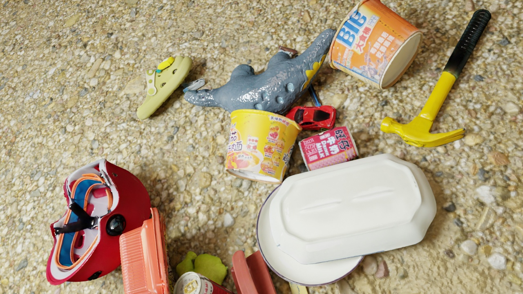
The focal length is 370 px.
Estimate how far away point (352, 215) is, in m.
0.584
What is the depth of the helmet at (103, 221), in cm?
72.9
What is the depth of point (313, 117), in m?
0.726
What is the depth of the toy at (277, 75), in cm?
77.5
